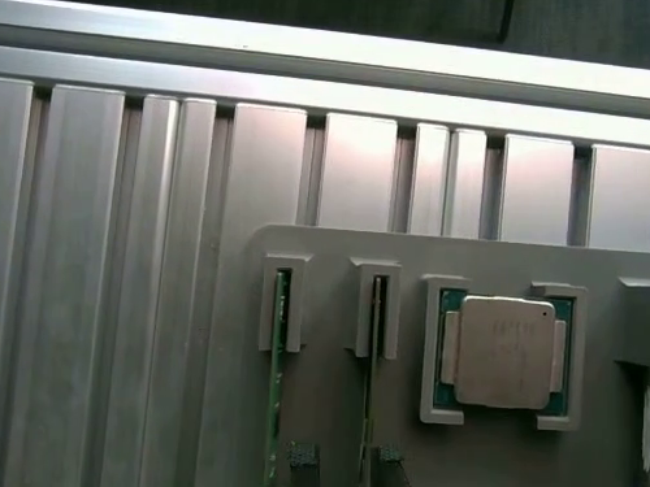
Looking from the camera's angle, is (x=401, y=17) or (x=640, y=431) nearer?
(x=640, y=431)

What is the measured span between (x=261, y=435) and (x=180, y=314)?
61 millimetres

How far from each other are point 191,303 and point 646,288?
18.5 centimetres

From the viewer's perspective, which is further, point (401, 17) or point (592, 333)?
point (401, 17)

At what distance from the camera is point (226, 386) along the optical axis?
0.693ft

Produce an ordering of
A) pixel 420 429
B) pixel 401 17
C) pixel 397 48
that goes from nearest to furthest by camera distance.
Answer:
pixel 420 429
pixel 397 48
pixel 401 17

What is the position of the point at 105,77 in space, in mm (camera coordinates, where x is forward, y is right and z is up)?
(222, -95, 72)

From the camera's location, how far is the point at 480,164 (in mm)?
227

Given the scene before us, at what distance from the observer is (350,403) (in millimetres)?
209

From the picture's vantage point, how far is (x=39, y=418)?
0.686 ft

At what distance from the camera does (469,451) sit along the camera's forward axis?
0.208 m

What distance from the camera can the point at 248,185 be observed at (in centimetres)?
22.0

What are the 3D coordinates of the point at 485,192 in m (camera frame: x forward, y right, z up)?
(0.230, 0.072, 0.022)

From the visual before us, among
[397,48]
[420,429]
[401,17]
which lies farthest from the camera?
[401,17]

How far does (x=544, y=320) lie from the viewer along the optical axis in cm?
20.1

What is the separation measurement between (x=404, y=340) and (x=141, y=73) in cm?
16.1

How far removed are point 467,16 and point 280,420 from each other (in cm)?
112.6

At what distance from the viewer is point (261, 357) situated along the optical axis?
211 millimetres

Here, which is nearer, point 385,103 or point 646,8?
point 385,103

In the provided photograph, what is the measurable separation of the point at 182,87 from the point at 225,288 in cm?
8.9

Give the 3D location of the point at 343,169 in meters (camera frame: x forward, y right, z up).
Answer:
(0.223, 0.008, 0.032)

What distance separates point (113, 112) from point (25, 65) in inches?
1.70

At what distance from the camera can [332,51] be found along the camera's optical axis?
229mm
